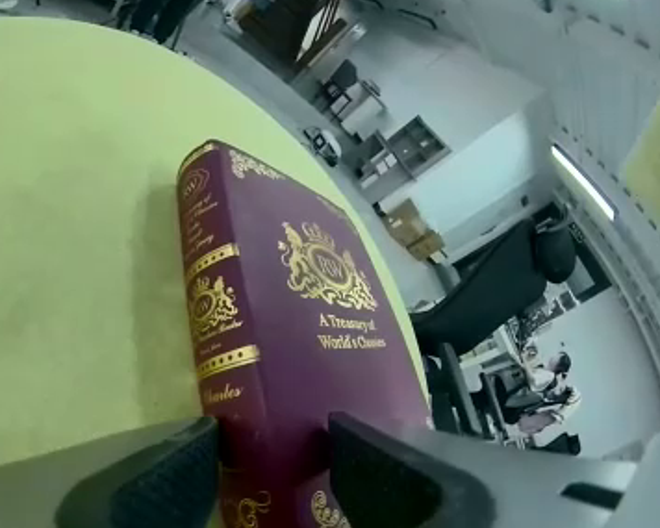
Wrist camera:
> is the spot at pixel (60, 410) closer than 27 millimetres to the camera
no
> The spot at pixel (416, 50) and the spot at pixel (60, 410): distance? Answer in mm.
5625
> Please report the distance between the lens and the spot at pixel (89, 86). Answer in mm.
141
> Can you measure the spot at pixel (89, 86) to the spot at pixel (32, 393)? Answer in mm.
215
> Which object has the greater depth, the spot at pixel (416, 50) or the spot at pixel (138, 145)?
spot at pixel (416, 50)
